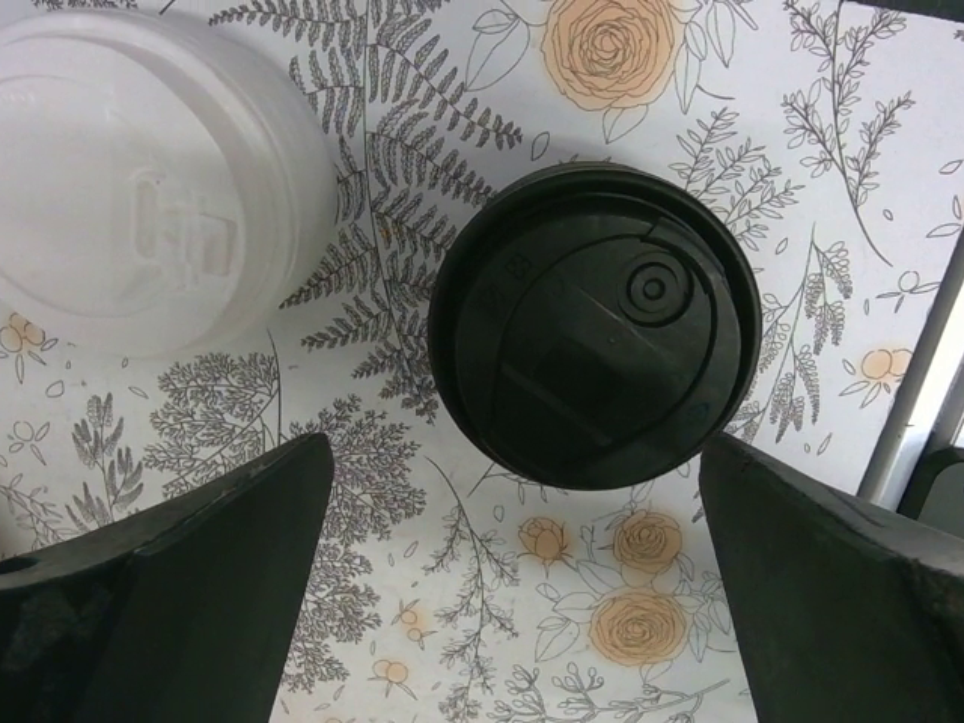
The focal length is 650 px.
1. Would the white lid have to move leftward in the image to sit directly above or below the black lids?
no
2. Would a gripper nudging the white lid straight to the image's vertical midline push it left or right?
right
